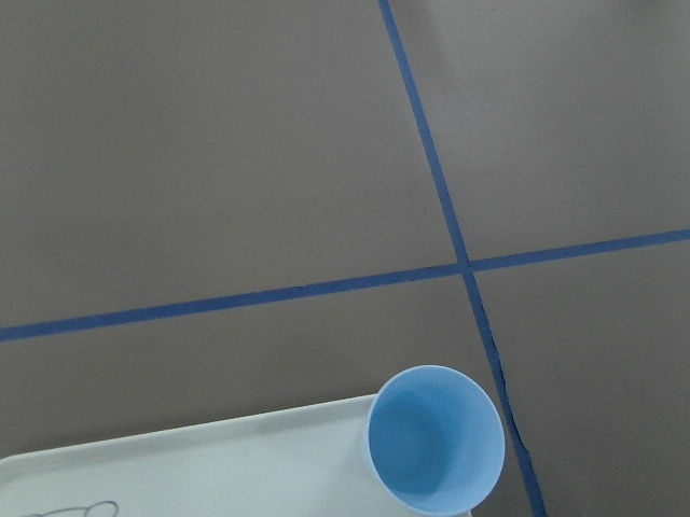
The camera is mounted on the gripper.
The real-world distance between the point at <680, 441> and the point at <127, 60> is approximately 0.549 meters.
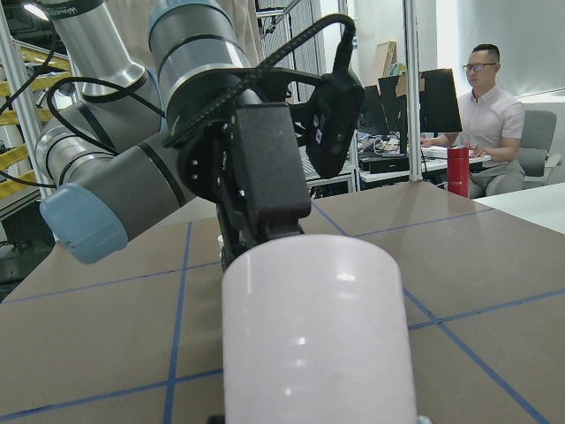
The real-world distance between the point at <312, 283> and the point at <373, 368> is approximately 0.038 meters.
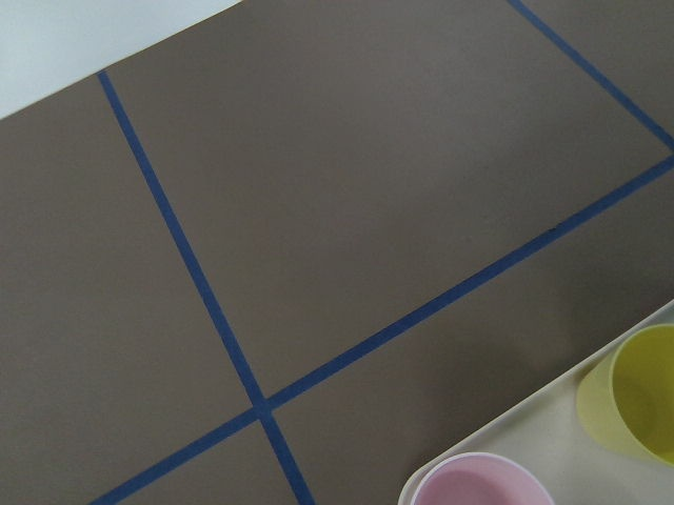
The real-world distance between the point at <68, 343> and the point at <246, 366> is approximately 0.150 meters.
